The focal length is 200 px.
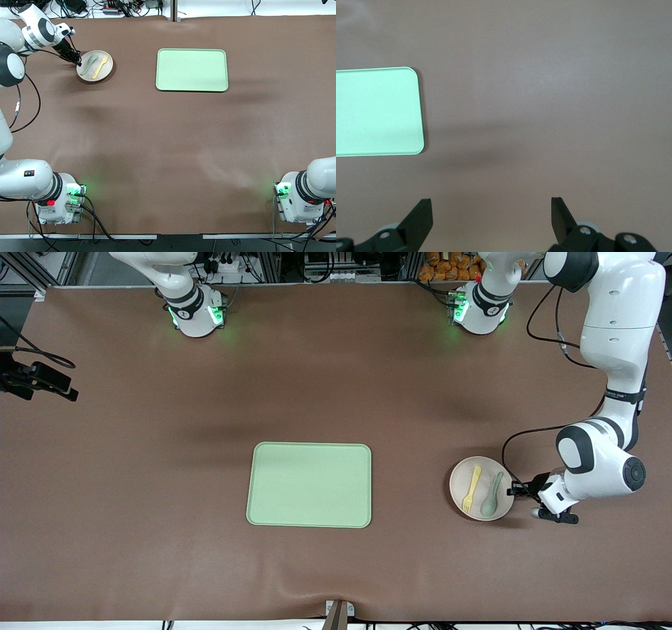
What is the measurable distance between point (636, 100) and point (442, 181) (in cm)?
63.2

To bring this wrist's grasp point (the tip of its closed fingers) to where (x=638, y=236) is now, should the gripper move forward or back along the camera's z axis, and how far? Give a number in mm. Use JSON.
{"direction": "back", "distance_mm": 71}

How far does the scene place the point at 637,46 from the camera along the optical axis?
0.557m

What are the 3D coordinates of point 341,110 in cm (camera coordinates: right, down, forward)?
(-50.8, -5.1, 62.6)

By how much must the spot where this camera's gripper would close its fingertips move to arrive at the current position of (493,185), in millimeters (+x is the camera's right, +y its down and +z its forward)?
(-26, 125, 476)

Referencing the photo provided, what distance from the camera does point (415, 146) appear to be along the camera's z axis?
63.1cm

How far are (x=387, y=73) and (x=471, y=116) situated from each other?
0.924 ft

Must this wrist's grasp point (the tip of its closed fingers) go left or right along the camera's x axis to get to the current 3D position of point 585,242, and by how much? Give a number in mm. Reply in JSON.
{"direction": "right", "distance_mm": 48}

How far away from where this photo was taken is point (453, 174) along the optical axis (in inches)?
25.30

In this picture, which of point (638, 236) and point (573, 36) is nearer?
point (638, 236)

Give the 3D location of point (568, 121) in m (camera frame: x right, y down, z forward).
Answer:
(0.187, -0.016, 0.598)

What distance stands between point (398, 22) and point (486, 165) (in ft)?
1.616

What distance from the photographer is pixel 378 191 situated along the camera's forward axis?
665 millimetres

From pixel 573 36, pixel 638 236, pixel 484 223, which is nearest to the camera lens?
pixel 638 236

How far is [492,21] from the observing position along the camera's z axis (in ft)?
1.865

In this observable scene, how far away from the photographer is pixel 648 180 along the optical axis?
2.003 ft

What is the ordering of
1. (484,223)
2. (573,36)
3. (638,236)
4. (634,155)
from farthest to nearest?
(484,223), (634,155), (573,36), (638,236)

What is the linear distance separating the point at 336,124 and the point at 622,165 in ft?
2.939

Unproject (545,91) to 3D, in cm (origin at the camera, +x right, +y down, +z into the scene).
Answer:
(11.6, -10.2, 58.9)

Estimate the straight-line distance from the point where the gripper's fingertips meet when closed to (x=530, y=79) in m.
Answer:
0.474

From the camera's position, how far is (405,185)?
65.7 centimetres

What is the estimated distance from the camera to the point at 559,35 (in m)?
0.564

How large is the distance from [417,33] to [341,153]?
45.3 centimetres

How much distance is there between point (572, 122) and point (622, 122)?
146mm

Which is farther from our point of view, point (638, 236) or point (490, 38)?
point (490, 38)

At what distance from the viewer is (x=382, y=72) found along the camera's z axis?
60.4 centimetres

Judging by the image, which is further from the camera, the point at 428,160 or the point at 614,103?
the point at 428,160
